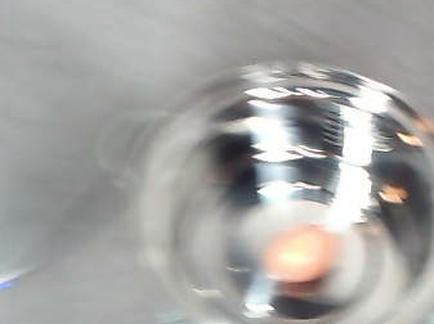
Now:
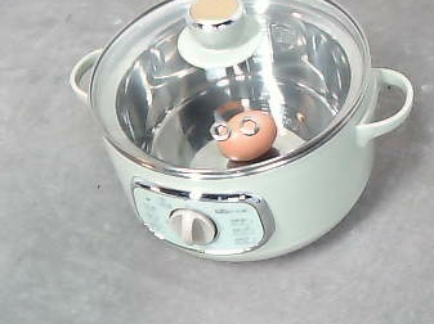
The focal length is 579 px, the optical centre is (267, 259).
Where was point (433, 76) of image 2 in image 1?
out of view
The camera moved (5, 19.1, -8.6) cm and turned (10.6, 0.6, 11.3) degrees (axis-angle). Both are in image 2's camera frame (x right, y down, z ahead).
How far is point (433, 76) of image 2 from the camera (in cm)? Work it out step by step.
Same point in image 1: out of view, so can't triangulate
Estimated depth ≈ 64.4 cm
